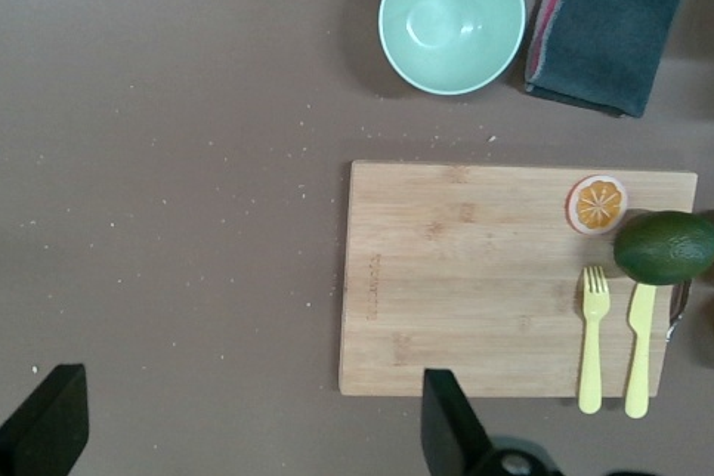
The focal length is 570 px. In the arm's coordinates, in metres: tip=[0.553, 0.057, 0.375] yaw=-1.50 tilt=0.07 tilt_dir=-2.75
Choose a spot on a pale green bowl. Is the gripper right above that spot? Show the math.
Pale green bowl: pixel (453, 0)
Where the gripper would land: (273, 166)
Offset right in the picture ~ 0.157 m
Offset up in the picture ~ 0.145 m
Picture right, in the arm's axes = (cos(yaw), sin(yaw)) = (cos(-1.50), sin(-1.50)) = (0.071, -0.997)
Picture up, in the arm's axes = (-sin(yaw), cos(yaw)) = (0.997, 0.071)
Move = offset right * picture right + offset up * picture up = 0.157 * (0.071, -0.997) + 0.145 * (0.997, 0.071) = (0.156, -0.146) m
Target = tip + move = (0.553, 0.057) + (0.156, -0.146) = (0.709, -0.089) m
Distance to move = sqrt(0.156**2 + (-0.146)**2) = 0.214 m
Lined up (within 0.02 m)? 0.214 >= 0.02, so no
